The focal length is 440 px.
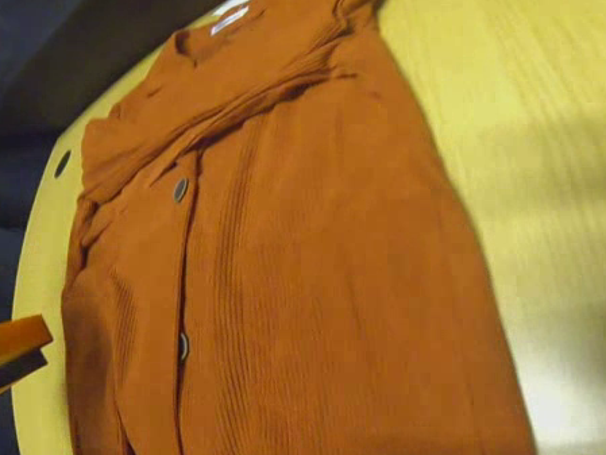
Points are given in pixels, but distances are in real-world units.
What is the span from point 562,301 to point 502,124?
0.112m

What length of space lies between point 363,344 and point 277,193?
0.121 meters

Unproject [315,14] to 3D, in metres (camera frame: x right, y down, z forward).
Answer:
(-0.007, -0.204, 0.328)

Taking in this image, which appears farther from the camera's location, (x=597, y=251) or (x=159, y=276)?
(x=159, y=276)

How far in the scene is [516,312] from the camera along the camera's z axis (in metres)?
0.161

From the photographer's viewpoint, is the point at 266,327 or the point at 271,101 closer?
the point at 266,327

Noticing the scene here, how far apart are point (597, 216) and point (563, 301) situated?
4.7cm

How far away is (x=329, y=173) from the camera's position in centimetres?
24.9

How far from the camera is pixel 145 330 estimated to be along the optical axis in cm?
29.9

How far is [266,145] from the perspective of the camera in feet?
0.978

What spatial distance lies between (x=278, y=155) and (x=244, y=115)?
63mm

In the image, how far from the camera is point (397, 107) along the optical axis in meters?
0.243

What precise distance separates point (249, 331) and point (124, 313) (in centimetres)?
14.9

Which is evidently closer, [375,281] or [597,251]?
[597,251]

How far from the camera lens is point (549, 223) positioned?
0.168 m

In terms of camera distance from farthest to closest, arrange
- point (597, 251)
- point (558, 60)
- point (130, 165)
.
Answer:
point (130, 165), point (558, 60), point (597, 251)

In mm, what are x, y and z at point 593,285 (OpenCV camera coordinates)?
(117, 24, 145)

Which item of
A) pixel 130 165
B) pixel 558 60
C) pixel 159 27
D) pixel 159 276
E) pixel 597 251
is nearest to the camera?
pixel 597 251

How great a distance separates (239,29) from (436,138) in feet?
1.152

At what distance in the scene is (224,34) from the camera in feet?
1.577

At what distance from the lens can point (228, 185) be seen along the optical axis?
0.974 ft

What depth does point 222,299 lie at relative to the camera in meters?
0.257

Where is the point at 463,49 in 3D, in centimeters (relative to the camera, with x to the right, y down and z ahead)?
(9.2, -13.6, 24.8)
